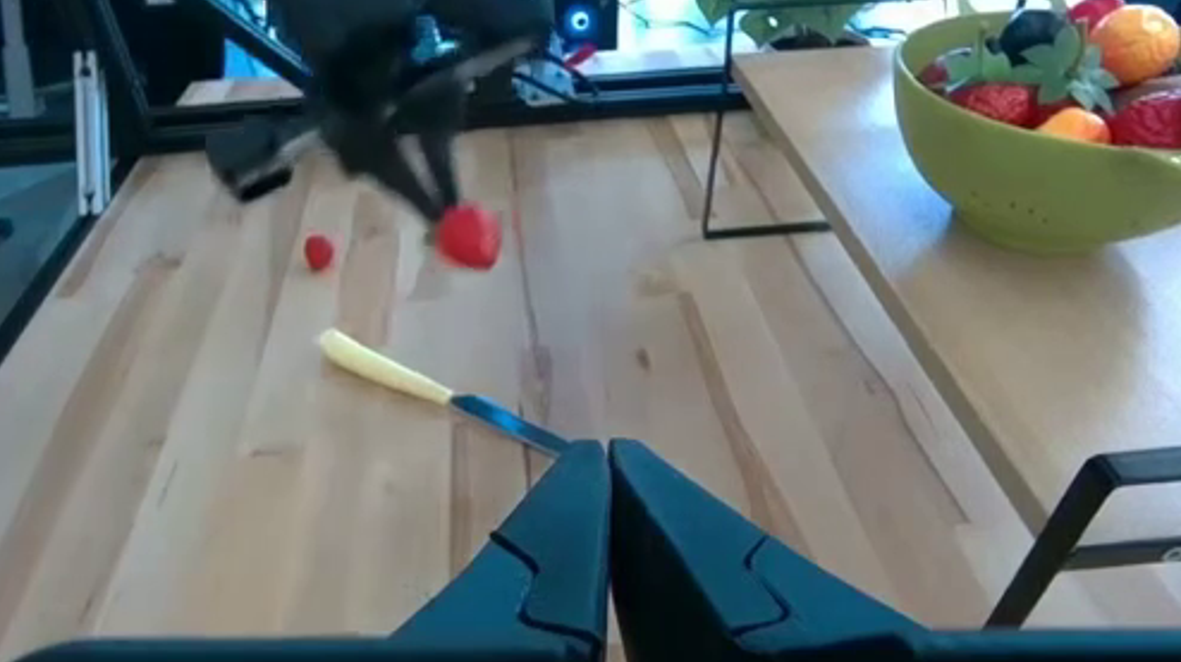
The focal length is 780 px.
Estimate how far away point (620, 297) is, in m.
0.568
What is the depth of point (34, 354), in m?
0.544
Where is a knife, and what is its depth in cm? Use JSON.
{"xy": [355, 357], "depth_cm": 51.3}
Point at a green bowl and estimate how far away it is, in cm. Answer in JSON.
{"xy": [1053, 194], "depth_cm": 28.7}
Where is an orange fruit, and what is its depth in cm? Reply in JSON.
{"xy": [1136, 34], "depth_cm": 29.0}
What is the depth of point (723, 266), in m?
0.592
